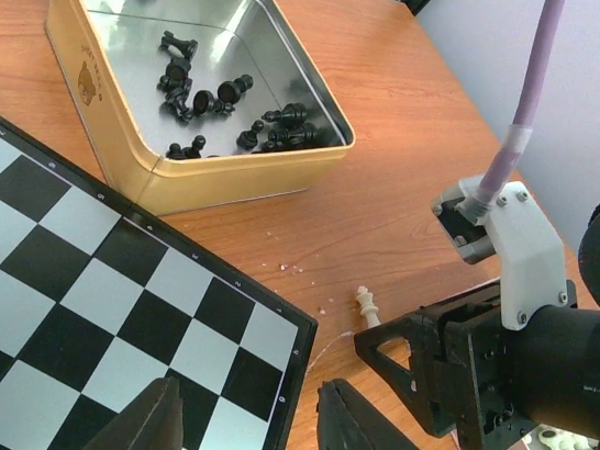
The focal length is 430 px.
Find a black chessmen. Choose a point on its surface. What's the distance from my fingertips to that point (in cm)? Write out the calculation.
Where the fingertips would meet: pixel (250, 407), depth ~ 9.5 cm
Black chessmen: pixel (246, 139), depth ~ 34.1 cm
Forward = object depth - fingertip depth = 34.1 - 9.5 = 24.6 cm
Right of the fingertips ~ 0.0 cm
Down from the fingertips ~ -12.2 cm
Distance = sqrt(forward**2 + right**2 + down**2) = sqrt(24.6**2 + 0.0**2 + (-12.2)**2) = 27.5 cm
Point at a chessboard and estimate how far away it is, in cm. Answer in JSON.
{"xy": [48, 297], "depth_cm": 20.8}
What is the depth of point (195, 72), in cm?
36.0
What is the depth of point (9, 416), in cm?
17.8
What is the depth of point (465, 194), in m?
0.210
